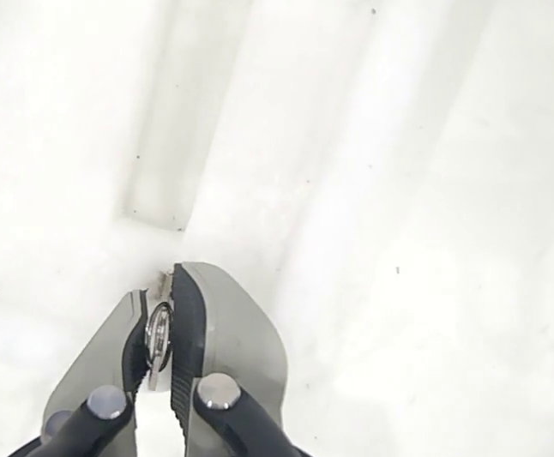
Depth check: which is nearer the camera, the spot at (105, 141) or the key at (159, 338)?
I'd say the key at (159, 338).

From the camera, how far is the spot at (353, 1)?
Maybe 13.4 cm.

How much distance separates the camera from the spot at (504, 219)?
About 17.5 cm from the camera.

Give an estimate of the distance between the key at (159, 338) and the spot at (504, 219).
About 13.9 cm, straight-line.

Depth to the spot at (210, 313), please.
About 9.6 cm from the camera.

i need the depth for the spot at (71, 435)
The spot at (71, 435) sits about 6.6 cm away.

